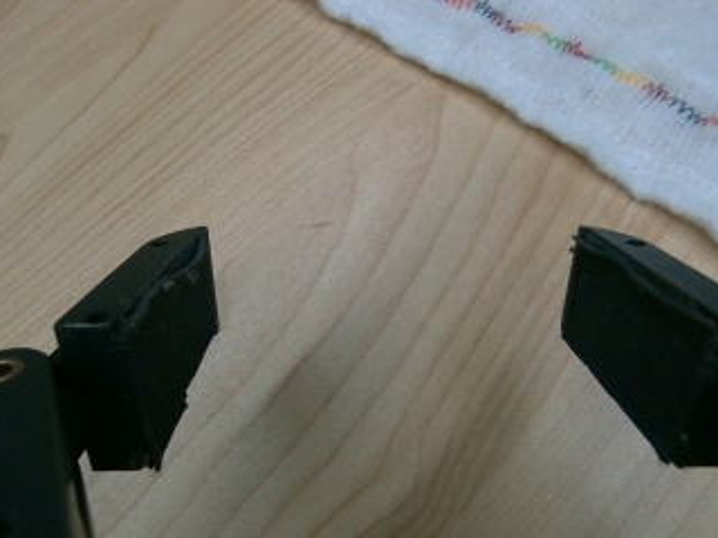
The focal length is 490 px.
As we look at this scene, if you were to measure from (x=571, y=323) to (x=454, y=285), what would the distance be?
36 millimetres

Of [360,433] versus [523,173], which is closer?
[360,433]

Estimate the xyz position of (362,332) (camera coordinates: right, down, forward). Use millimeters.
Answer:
(1, 16, 124)

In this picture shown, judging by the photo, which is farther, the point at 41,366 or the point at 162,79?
the point at 162,79

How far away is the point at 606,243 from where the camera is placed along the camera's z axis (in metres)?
0.088

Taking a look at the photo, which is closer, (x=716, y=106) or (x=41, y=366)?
(x=41, y=366)

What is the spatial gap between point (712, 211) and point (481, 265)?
0.065 metres

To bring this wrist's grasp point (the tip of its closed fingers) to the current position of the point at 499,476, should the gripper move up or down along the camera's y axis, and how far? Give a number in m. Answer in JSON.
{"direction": "down", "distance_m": 0.040}

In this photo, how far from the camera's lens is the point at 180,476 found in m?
0.112

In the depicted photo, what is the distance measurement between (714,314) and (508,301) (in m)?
0.059

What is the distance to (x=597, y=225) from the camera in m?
0.132

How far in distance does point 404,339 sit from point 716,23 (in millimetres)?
151

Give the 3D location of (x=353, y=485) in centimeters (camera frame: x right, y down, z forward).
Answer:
(-0.1, 4.9, 10.9)

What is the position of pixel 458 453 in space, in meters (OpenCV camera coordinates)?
(0.023, 0.042, 0.110)

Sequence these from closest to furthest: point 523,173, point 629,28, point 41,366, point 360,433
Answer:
1. point 41,366
2. point 360,433
3. point 523,173
4. point 629,28

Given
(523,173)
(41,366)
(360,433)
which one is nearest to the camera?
(41,366)

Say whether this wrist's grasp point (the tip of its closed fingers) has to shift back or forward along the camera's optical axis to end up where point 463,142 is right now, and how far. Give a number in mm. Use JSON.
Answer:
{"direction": "forward", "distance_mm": 34}

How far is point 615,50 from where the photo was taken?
157 millimetres

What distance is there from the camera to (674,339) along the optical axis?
72 millimetres

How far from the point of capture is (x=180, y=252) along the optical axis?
0.088 meters

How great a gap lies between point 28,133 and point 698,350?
0.626 feet

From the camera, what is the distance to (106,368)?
0.066m

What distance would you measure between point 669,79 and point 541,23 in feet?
0.146

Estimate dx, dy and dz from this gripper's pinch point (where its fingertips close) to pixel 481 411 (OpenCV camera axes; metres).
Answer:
(0.018, 0.027, 0.001)

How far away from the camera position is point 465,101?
15.3 cm

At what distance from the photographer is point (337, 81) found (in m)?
0.160

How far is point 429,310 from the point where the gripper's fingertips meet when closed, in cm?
1.5
